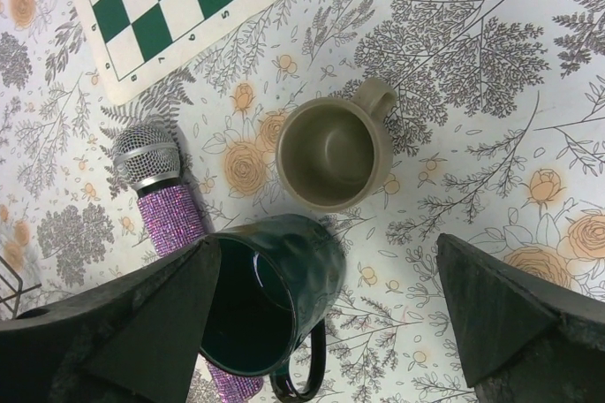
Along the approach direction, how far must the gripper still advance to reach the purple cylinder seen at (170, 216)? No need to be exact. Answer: 4 in more.
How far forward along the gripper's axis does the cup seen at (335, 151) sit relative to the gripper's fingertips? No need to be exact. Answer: That'd be 4 in.
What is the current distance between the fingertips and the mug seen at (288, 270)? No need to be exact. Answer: I'd put it at 3 in.
